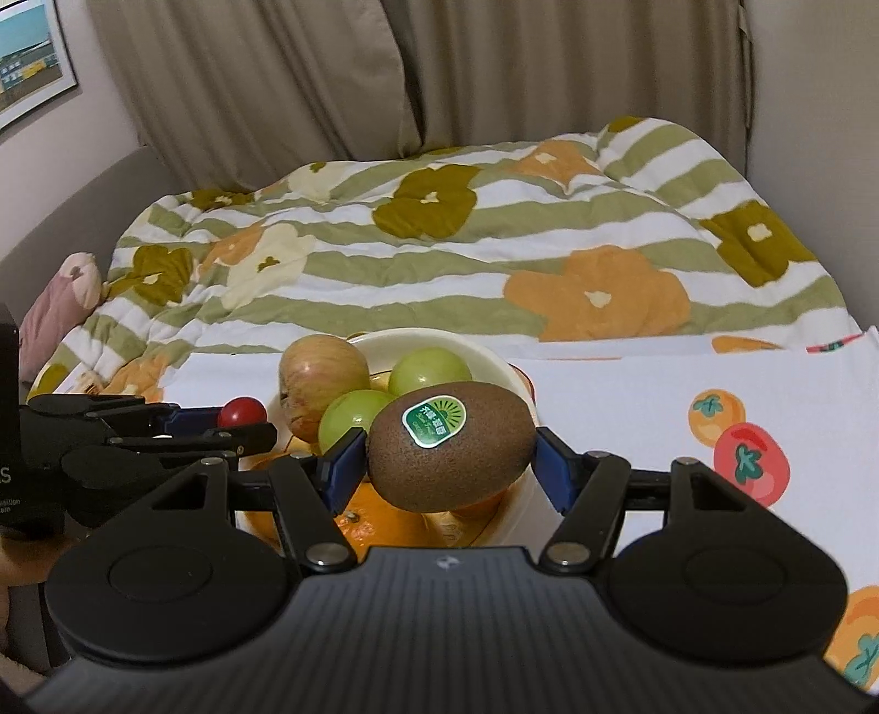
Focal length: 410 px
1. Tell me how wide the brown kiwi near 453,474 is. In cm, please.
I'd say 5.5 cm.
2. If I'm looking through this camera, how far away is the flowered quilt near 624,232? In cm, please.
65.7 cm, roughly.
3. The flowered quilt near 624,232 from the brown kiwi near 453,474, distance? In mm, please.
My estimate is 665 mm.
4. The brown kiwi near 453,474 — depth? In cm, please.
Roughly 11.8 cm from the viewpoint.
